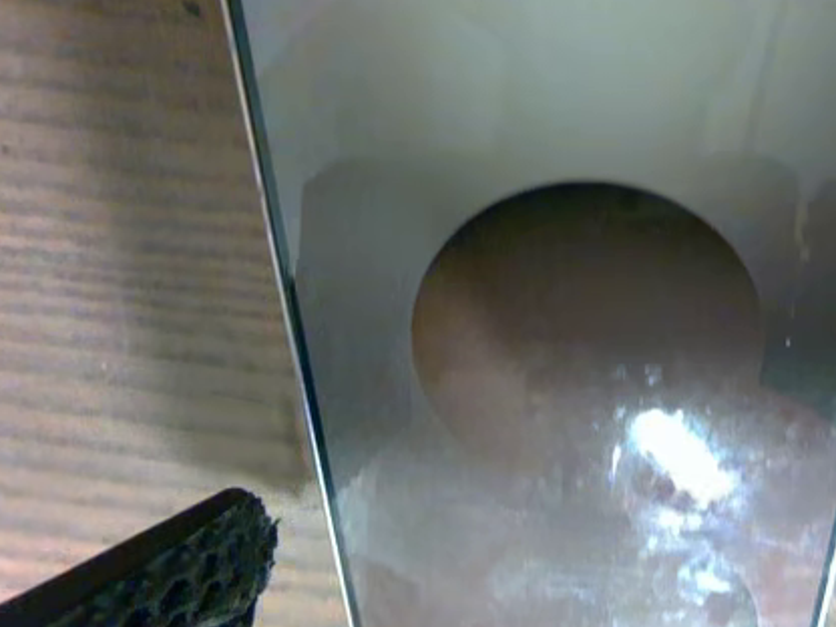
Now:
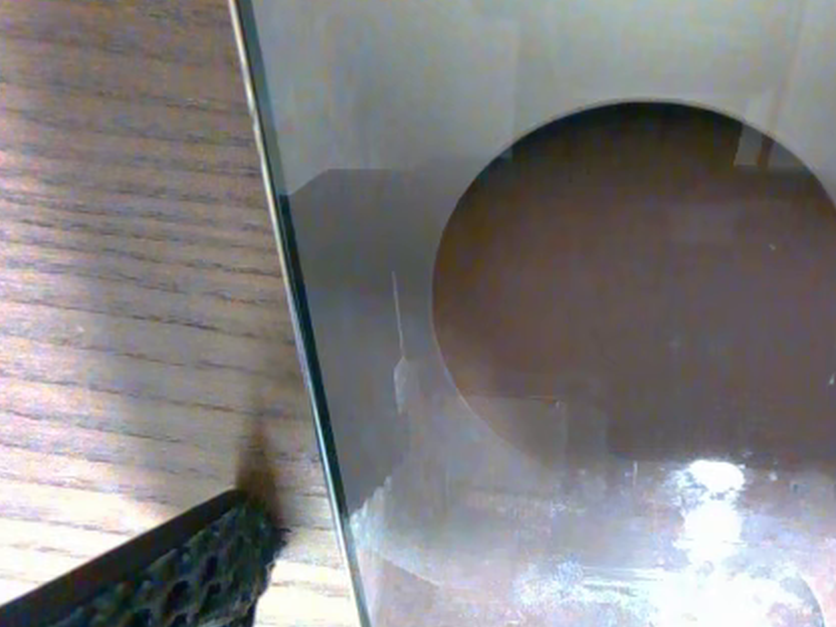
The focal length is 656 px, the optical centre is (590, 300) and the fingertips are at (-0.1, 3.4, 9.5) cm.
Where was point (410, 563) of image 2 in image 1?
[395, 565]
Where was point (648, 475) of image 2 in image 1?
[597, 484]
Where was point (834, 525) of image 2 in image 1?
[758, 523]
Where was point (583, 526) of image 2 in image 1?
[544, 530]
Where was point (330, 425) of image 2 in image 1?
[331, 447]
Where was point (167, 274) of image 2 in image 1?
[182, 319]
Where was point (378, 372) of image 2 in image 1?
[371, 401]
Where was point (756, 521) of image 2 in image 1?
[692, 521]
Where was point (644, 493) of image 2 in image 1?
[595, 500]
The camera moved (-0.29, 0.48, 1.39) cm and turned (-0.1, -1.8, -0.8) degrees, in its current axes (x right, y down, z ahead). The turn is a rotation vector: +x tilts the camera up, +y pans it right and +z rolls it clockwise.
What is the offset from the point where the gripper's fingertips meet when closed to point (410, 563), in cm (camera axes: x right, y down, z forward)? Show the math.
Same point in image 1: (395, 565)
Lens distortion: small
With the camera's turn undone = (395, 565) rotated by (0.1, 1.8, 0.8) degrees = (414, 559)
Shift in x = 414 - 410 = 4 px, too small to triangulate
Estimated depth ≈ 8.8 cm
Right of the camera = (x - centre x) × depth / focal length = (410 - 590) × 8.8 / 656 = -2.4 cm
Down from the camera = (y - centre y) × depth / focal length = (563 - 300) × 8.8 / 656 = 3.5 cm
Offset = (right, down, depth) - fingertips = (-2.4, 3.5, 8.8) - (-0.1, 3.4, 9.5) = (-2.3, 0.1, -0.7) cm
Between the fingers? maybe
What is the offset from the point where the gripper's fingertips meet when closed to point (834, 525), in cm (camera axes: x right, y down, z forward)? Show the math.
Same point in image 1: (758, 523)
Lens distortion: small
With the camera's turn undone = (758, 523) rotated by (0.1, 1.8, 0.8) degrees = (777, 526)
Shift in x = 777 - 834 = -57 px
Pixels from centre = 777 - 590 = 187 px
Depth = (focal length × move right - pixels from centre × move ahead) / shift = (656 × (-0.29) - 187 × 1.39) / (-57) = (-190.24 - 259.93) / (-57) = -450.17 / (-57) = 7.9 cm
Right of the camera = (x - centre x) × depth / focal length = (834 - 590) × 7.9 / 656 = 2.9 cm
Down from the camera = (y - centre y) × depth / focal length = (525 - 300) × 7.9 / 656 = 2.7 cm
Offset = (right, down, depth) - fingertips = (2.9, 2.7, 7.9) - (-0.1, 3.4, 9.5) = (3.0, -0.7, -1.6) cm
Between the fingers? maybe
